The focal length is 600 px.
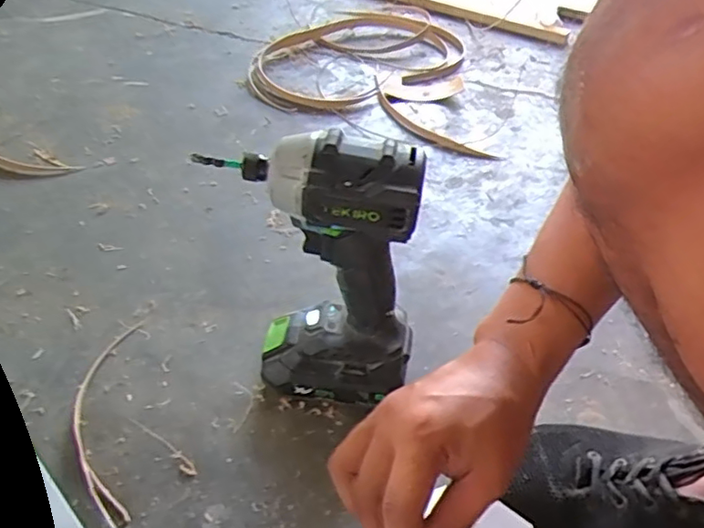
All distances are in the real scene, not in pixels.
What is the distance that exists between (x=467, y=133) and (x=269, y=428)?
0.527 meters

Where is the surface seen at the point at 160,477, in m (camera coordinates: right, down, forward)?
(-0.147, 0.165, 0.472)

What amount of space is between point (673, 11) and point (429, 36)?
936 mm

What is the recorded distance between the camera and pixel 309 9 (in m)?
1.165

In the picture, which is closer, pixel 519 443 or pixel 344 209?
pixel 519 443

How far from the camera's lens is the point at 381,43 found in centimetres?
104.9

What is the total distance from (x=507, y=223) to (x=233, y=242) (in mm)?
319

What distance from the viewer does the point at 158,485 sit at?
1.533 feet

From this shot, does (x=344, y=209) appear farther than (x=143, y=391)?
No

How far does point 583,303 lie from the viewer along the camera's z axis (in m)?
0.342

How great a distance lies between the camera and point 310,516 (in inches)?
17.78

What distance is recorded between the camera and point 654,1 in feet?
0.547

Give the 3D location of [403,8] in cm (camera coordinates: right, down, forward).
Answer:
(9.8, -48.4, 113.6)

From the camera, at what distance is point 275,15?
44.57 inches

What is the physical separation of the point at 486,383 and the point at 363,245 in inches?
5.48

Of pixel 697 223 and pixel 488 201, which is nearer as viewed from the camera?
pixel 697 223

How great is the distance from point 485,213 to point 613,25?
54.1 centimetres

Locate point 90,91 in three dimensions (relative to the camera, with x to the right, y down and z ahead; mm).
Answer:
(-380, -251, 890)

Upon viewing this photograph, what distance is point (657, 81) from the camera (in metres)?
0.164

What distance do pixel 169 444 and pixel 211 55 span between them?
2.363 feet

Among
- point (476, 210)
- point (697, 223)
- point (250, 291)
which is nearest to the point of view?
point (697, 223)

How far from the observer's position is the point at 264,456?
0.485 metres

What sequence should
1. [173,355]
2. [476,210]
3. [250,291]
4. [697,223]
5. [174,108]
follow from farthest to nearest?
[174,108]
[476,210]
[250,291]
[173,355]
[697,223]
